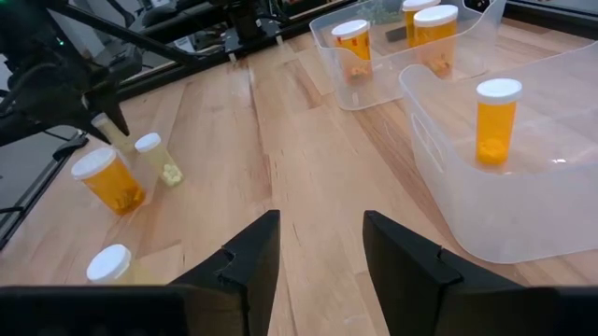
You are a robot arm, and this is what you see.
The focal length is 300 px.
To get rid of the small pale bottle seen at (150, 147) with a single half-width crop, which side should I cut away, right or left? left
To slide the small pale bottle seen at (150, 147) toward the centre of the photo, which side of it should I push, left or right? left
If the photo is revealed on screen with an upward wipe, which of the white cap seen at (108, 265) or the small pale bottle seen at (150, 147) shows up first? the white cap
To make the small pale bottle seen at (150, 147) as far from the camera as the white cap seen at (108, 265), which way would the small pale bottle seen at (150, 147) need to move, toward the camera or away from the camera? toward the camera
